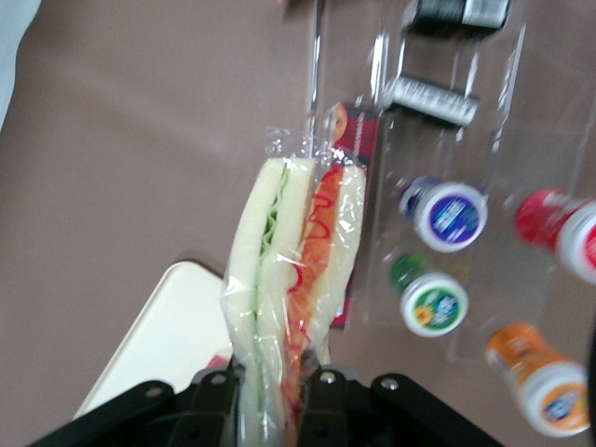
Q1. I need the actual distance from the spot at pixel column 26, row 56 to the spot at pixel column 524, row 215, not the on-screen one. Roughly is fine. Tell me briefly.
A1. About 586 mm.

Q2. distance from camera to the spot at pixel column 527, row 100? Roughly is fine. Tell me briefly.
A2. Estimated at 433 mm.

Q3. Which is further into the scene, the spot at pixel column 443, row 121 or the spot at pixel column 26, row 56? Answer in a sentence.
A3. My answer is the spot at pixel column 26, row 56.

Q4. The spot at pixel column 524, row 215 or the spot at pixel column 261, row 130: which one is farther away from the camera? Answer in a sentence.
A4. The spot at pixel column 261, row 130 is more distant.

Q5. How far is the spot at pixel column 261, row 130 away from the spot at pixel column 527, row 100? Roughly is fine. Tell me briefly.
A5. ~328 mm

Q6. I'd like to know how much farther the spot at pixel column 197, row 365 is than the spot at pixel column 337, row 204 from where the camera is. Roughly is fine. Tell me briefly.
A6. 384 mm.

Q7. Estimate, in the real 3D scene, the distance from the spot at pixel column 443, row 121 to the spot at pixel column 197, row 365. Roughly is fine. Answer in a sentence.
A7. I'd say 474 mm.

